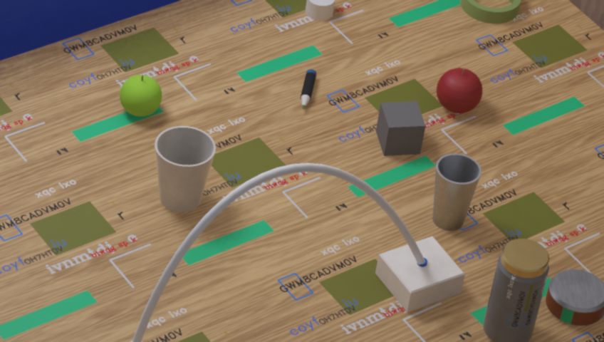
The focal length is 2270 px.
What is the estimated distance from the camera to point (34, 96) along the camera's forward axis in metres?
3.409

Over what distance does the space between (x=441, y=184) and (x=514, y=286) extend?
24.7cm

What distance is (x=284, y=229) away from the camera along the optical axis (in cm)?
325.3

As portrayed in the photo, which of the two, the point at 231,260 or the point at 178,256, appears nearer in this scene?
the point at 178,256

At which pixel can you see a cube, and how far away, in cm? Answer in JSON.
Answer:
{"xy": [400, 128], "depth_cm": 336.3}

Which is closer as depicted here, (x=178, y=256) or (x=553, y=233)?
(x=178, y=256)

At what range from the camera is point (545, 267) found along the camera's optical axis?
3.040 m

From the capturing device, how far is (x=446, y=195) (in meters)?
3.238

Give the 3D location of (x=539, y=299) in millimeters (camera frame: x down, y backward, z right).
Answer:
(174, -3077, 322)

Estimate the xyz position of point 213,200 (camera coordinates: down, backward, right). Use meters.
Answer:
(0.043, -3.281, -0.128)

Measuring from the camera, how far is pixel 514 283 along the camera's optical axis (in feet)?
9.976

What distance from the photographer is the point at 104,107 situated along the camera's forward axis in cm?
340.8

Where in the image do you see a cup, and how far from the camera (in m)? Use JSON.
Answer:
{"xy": [183, 166], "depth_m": 3.179}

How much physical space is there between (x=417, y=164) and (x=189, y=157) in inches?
14.03

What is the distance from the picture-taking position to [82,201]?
325.0cm

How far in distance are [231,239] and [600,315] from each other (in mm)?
530

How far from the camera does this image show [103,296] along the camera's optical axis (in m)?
3.114

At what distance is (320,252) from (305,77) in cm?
37.3

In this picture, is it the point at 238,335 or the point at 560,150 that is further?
the point at 560,150
